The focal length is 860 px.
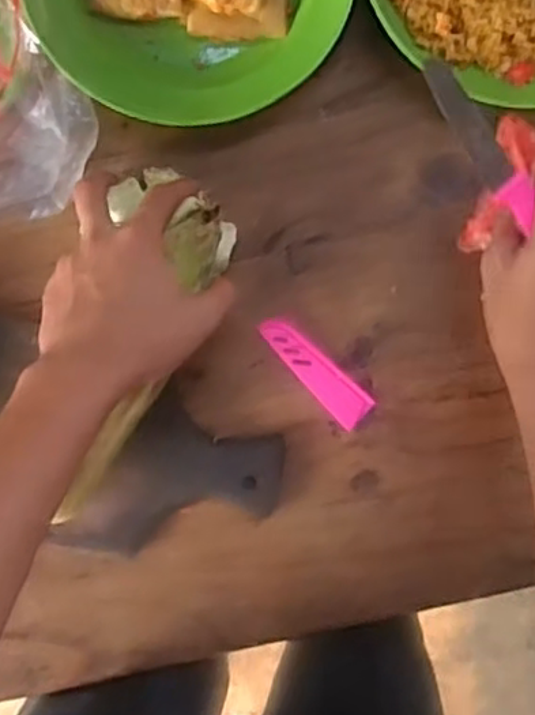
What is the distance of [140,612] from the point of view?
22.67 inches

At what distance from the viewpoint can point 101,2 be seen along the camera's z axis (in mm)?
564

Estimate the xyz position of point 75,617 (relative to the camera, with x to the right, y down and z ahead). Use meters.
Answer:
(-0.126, 0.170, 0.579)

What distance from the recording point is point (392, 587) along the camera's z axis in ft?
1.913

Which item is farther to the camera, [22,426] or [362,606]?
[362,606]

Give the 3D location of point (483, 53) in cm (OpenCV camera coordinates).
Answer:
(14.4, -20.2, 55.8)

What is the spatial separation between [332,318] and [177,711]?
0.263m

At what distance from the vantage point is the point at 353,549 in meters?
0.579

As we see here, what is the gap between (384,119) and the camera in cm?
57.6

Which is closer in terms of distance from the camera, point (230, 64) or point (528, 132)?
point (528, 132)

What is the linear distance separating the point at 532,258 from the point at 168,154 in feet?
0.847

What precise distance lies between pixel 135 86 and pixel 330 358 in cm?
22.5

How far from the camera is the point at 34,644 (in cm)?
57.7

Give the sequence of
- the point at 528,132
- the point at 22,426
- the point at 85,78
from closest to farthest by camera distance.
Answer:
1. the point at 22,426
2. the point at 528,132
3. the point at 85,78

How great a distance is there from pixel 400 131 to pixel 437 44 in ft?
0.201

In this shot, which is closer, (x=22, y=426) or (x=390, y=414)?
(x=22, y=426)

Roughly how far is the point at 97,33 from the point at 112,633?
15.72 inches

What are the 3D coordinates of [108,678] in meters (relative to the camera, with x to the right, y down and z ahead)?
(-0.103, 0.208, 0.574)

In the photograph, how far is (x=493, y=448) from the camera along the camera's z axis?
0.590 meters

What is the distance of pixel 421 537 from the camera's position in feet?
1.923

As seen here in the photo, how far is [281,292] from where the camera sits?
580 mm

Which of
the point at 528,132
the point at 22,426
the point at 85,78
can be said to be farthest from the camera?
the point at 85,78

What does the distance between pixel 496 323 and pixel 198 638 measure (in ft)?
0.931
